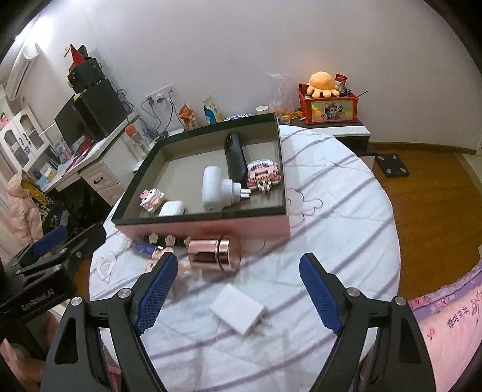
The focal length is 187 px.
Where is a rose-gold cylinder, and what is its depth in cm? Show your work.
Pixel: (213, 255)
Endpoints: (213, 238), (213, 270)
Size in the image = 270 - 238 = 32 px
Actual size ≈ 3.6 cm
Distance = focal length · actual size / size in the image = 187 · 3.6 / 32 = 21.0 cm
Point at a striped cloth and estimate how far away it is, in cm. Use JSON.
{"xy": [331, 211], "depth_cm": 22.6}
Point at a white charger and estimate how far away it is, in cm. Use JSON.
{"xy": [237, 312], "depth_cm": 16.6}
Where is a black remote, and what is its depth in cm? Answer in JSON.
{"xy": [235, 158], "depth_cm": 30.5}
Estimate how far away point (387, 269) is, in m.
0.154
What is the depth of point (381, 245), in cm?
17.3
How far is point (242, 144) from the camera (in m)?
0.372
